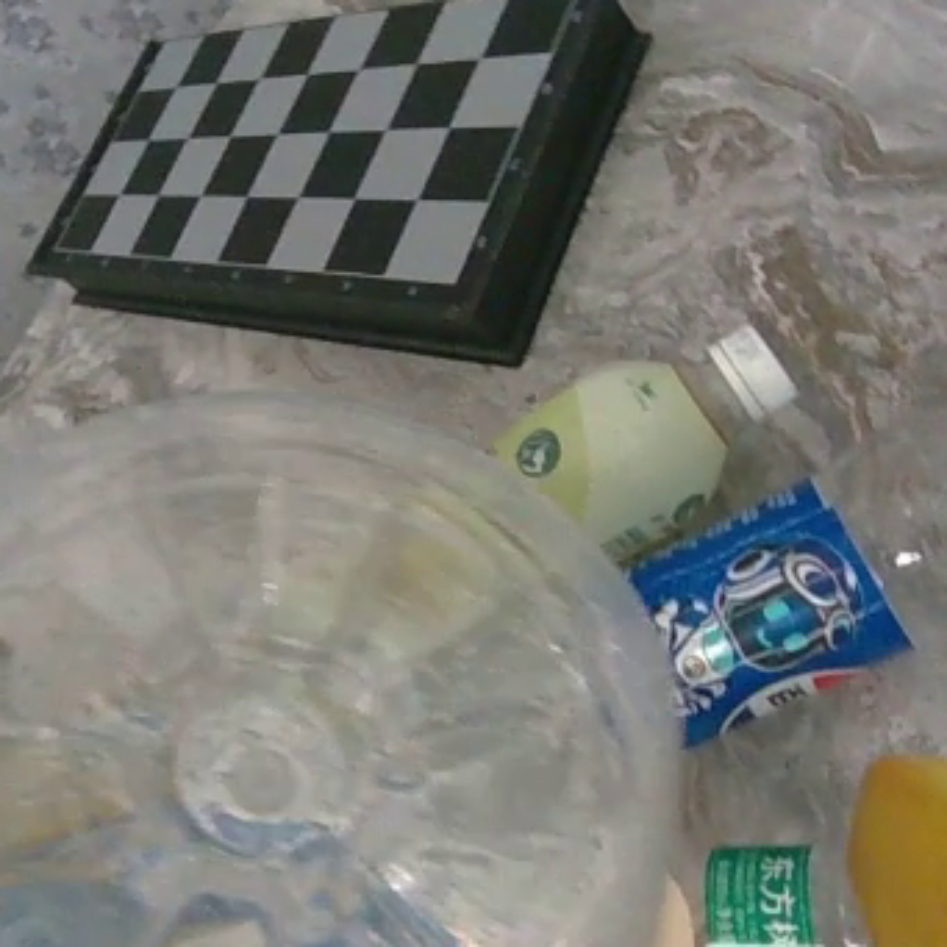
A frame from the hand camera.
Should the end effector go left or right so it's aligned with the blue-labelled bottle seen at (x=940, y=531)? Answer: Right.
How far should I advance the hand so its fingertips are level with the blue-labelled bottle seen at (x=940, y=531)? Answer: 22.2 centimetres.
